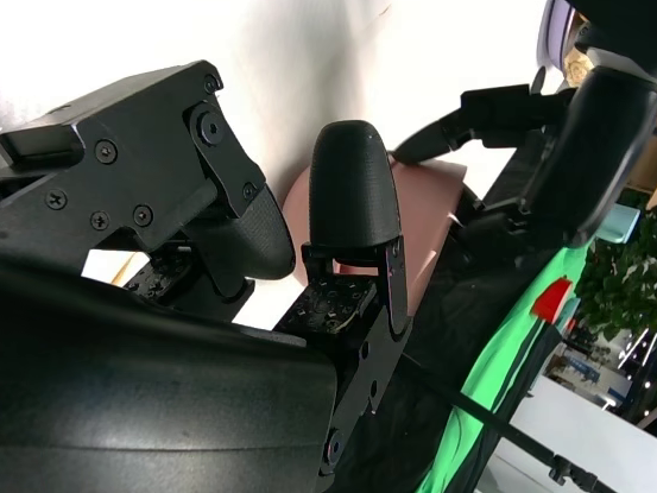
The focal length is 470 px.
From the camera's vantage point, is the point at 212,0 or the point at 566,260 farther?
the point at 566,260

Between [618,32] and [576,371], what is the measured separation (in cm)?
521.3

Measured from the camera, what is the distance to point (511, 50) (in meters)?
0.57

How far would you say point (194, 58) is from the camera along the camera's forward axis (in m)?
0.24

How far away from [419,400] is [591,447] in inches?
40.98

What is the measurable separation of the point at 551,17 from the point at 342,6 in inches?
15.29

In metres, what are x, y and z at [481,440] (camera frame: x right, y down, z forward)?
(0.353, 0.446, 1.055)

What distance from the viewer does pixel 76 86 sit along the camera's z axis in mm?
196

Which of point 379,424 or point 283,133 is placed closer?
point 283,133

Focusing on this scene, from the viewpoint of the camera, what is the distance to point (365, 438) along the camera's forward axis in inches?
33.88

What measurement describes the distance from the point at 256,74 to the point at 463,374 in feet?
2.35

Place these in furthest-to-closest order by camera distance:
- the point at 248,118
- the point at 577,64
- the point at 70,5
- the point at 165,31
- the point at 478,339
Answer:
the point at 478,339 → the point at 577,64 → the point at 248,118 → the point at 165,31 → the point at 70,5

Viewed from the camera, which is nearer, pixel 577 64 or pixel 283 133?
pixel 283 133

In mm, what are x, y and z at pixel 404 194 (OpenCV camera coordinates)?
(49, -33, 298)

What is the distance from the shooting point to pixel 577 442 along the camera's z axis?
151.8 cm

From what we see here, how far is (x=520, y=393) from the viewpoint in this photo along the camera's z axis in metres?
1.17

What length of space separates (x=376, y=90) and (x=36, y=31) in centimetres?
25.3

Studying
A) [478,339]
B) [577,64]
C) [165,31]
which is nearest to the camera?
[165,31]

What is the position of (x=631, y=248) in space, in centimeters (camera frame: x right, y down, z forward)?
(187.0, 1.5, 279.3)

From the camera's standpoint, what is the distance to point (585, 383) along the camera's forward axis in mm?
4582

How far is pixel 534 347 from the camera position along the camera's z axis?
106.4 centimetres

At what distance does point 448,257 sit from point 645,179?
1.67m

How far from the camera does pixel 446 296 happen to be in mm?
868
